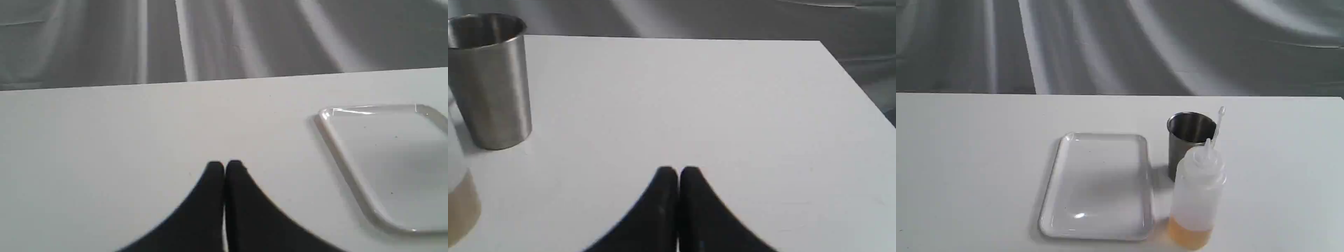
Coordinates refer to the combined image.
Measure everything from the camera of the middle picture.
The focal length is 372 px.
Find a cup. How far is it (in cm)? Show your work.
Pixel: (485, 80)
Edge pixels: (474, 14), (481, 148)
Apparent size = √((481 - 474)² + (148 - 14)²) = 134 px
True size ≈ 13.8 cm
Depth = focal length × true size / apparent size = 372 × 13.8 / 134 = 38.3 cm
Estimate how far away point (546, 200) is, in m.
0.344
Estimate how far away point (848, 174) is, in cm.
41.7
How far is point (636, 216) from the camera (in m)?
0.084
